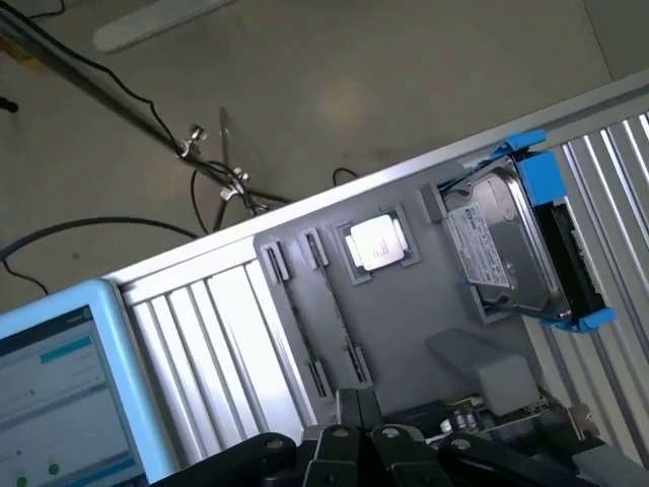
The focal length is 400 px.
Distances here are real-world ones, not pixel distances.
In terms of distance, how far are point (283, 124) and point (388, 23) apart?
18.66 inches

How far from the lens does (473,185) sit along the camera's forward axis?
0.268m

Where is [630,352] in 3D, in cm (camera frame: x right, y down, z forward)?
(28.5, 9.7, 36.7)

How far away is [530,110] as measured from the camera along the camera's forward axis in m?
1.241

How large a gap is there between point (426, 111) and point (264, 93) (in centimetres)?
51.6

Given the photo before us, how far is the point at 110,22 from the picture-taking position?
4.218 feet

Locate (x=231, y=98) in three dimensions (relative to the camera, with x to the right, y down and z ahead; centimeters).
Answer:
(-29.2, -47.4, 126.2)

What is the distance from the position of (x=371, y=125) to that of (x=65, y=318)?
42.53 inches

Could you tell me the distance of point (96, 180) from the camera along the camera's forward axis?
126.8cm

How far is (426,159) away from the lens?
0.374 metres

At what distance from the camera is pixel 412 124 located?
1250 millimetres

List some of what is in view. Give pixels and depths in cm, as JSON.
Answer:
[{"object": "CPU", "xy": [374, 244], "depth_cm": 35.1}, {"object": "hard drive", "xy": [502, 250], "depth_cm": 25.8}, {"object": "grey tray", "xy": [406, 326], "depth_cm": 36.1}, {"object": "ram", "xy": [340, 308], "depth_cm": 36.1}]

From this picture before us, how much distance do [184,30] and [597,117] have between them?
1.288 meters

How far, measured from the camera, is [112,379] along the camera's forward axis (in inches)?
13.29

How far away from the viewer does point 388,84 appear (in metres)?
1.262

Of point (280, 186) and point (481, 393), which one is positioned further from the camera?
point (280, 186)

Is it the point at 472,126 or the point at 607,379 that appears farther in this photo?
the point at 472,126

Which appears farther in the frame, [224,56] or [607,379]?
[224,56]
